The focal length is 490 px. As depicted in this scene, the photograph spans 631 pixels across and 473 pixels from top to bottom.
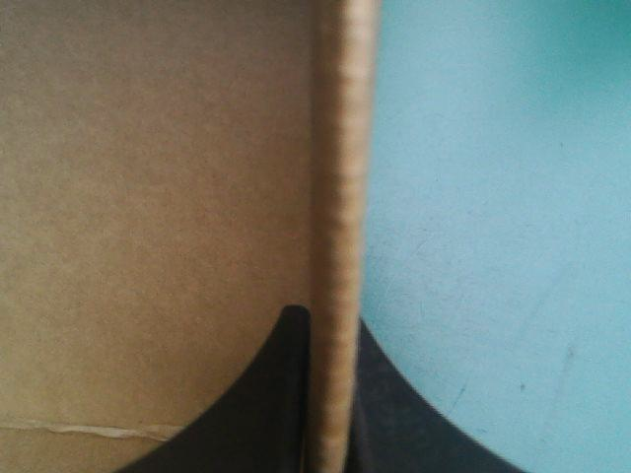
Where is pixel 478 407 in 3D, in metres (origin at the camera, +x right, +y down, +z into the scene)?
(0.105, 0.124, 0.314)

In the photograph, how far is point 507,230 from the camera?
1.130 ft

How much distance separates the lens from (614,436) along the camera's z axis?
30.3 centimetres

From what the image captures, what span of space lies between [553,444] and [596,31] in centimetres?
30.4

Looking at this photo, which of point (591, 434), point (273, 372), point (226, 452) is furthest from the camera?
point (591, 434)

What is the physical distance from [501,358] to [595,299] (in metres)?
0.075

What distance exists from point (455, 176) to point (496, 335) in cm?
11.4

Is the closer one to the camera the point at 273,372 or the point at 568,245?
the point at 273,372

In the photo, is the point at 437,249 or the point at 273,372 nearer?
the point at 273,372

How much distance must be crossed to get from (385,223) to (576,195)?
0.135 m

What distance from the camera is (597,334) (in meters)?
0.320

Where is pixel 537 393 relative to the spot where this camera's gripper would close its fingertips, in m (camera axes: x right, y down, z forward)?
(0.141, 0.083, 0.191)

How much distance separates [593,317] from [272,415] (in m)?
0.316

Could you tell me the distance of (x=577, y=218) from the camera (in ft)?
1.125

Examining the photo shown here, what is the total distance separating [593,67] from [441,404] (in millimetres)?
274

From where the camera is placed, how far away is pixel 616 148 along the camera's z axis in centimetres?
35.5

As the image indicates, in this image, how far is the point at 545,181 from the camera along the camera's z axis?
352mm

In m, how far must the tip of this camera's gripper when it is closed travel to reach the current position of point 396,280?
0.226

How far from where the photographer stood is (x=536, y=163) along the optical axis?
14.03 inches

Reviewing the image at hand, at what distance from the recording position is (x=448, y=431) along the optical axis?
7.1 cm

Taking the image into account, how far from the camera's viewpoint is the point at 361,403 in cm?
7.8

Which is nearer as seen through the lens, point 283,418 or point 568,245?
point 283,418

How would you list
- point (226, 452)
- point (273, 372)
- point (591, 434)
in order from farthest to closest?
point (591, 434), point (273, 372), point (226, 452)

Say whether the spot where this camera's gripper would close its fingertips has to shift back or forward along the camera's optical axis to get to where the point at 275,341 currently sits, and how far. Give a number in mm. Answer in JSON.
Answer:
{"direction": "back", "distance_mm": 23}

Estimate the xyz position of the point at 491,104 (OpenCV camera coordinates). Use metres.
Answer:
(0.134, -0.083, 0.372)

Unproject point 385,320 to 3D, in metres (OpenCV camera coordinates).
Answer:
(0.048, 0.074, 0.334)

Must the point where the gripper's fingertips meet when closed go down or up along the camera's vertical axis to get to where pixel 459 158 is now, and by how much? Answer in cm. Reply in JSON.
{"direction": "up", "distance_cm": 7.3}
